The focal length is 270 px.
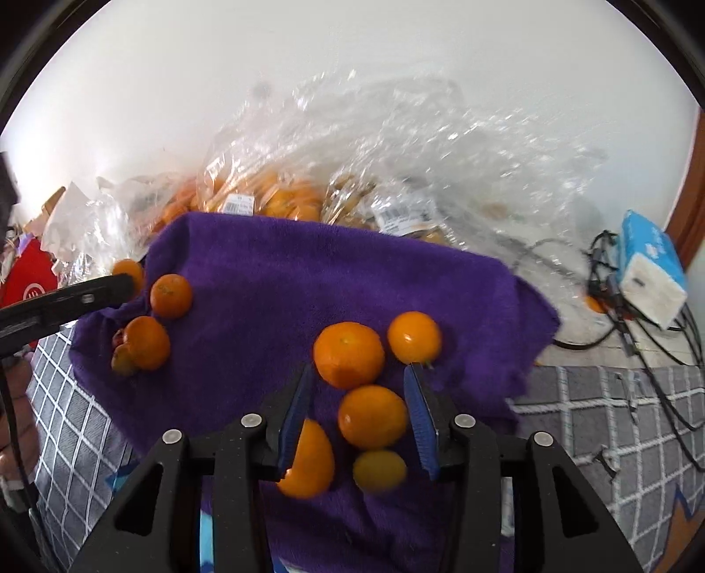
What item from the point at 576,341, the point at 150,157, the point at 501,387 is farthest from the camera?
the point at 150,157

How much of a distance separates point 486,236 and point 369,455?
19.9cm

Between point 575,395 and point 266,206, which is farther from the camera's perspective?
point 266,206

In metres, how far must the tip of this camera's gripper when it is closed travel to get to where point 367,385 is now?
0.009

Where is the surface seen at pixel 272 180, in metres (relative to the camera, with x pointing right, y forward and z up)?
(-0.094, 0.270, 0.133)

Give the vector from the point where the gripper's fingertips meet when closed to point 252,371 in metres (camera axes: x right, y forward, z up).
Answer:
(-0.070, 0.036, -0.010)

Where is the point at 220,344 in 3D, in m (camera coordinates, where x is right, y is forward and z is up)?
(-0.101, 0.181, -0.032)

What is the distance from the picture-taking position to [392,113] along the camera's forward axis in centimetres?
23.1

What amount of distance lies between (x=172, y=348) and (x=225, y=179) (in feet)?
0.694

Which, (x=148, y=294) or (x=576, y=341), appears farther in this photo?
(x=148, y=294)

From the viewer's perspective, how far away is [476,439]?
6.5cm

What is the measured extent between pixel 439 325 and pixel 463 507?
14.2 centimetres

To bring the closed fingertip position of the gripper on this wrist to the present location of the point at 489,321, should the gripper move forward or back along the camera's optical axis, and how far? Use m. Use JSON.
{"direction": "forward", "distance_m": 0.024}

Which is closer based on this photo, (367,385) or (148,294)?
(367,385)

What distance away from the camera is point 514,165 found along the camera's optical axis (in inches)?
7.79

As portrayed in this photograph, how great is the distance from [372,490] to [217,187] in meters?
0.342

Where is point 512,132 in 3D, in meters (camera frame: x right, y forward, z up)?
(0.134, 0.174, 0.146)

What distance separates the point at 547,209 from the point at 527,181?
1.40 inches

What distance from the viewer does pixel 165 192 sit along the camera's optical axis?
28.3 cm

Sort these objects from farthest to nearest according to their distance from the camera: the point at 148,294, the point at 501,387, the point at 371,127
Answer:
the point at 371,127 > the point at 148,294 > the point at 501,387

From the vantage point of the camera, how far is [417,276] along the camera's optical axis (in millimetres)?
194

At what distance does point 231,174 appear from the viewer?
27.6 centimetres

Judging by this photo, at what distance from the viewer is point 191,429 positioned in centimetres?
13.8

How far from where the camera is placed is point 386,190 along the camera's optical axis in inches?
8.75

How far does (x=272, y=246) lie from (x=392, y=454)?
0.191 meters

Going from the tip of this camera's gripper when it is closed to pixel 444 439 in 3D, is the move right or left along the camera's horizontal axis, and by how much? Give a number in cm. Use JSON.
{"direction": "right", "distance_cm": 2.4}

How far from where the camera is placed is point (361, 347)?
145 mm
